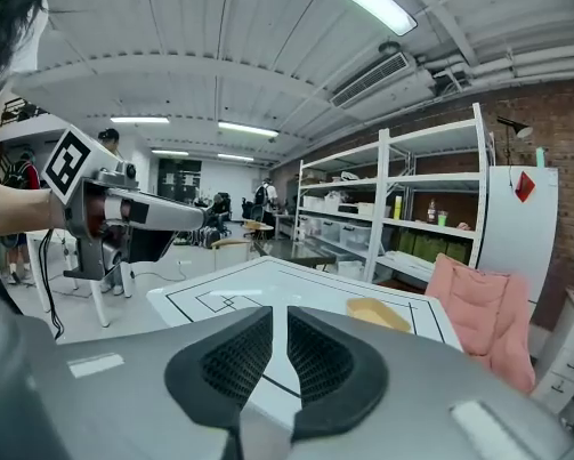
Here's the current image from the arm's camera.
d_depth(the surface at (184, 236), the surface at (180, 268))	1.04m.
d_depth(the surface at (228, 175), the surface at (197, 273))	3.66m.
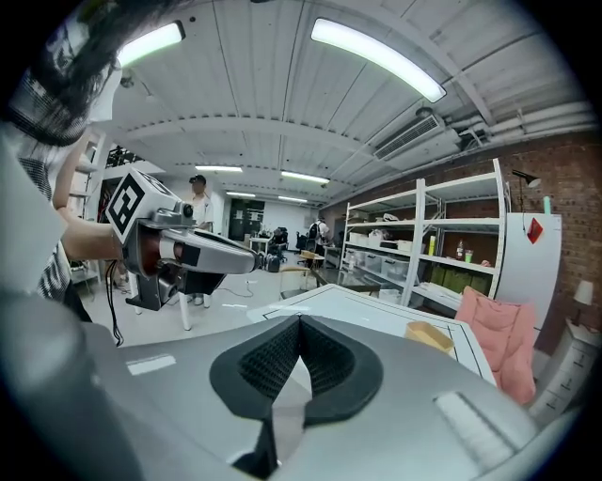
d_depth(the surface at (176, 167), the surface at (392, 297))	1.61m.
